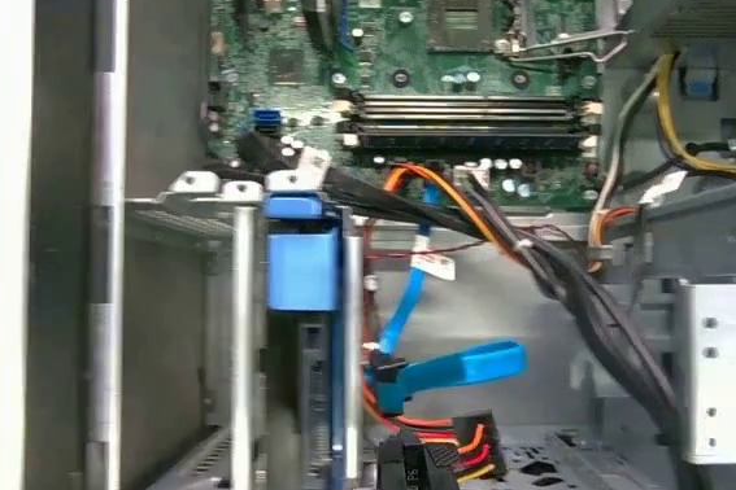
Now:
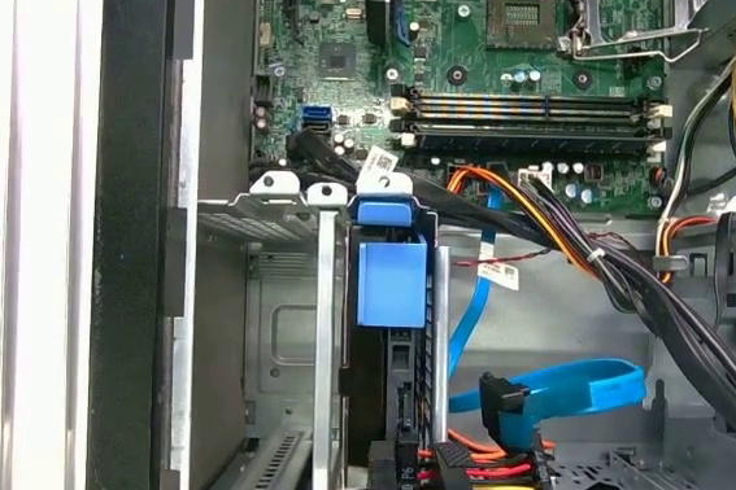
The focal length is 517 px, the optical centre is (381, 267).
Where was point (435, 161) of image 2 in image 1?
[379, 160]
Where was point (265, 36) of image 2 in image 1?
[217, 45]
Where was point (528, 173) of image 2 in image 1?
[466, 169]
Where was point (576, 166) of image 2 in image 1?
[514, 162]
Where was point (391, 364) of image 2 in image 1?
[303, 345]
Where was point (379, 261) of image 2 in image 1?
[288, 251]
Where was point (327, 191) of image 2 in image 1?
[243, 188]
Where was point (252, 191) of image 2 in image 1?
[175, 189]
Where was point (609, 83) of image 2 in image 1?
[545, 83]
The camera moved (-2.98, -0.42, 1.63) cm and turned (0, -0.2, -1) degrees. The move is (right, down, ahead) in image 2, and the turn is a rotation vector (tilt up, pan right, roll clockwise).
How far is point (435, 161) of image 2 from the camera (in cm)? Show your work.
Match in image 1: (379, 160)
Lens distortion: small
Without the rotation = (379, 160) rotated by (0, 0.2, 1) degrees = (383, 160)
Shift in x = 383 - 435 = -52 px
Pixels from centre = 383 - 381 = 2 px
Depth = (focal length * move right - pixels from centre * move ahead) / shift = (517 * (-2.98) - 2 * 1.63) / (-52) = (-1540.66 - 3.26) / (-52) = -1543.92 / (-52) = 29.7 cm
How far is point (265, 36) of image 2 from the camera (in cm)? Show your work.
Match in image 1: (217, 45)
Lens distortion: small
Without the rotation = (217, 45) rotated by (0, 0.2, 1) degrees = (223, 42)
Shift in x = 223 - 265 = -42 px
Pixels from centre = 223 - 381 = -158 px
Depth = (focal length * move right - pixels from centre * move ahead) / shift = (517 * (-2.98) - (-158) * 1.63) / (-42) = (-1540.66 - (-257.54)) / (-42) = -1283.12 / (-42) = 30.6 cm
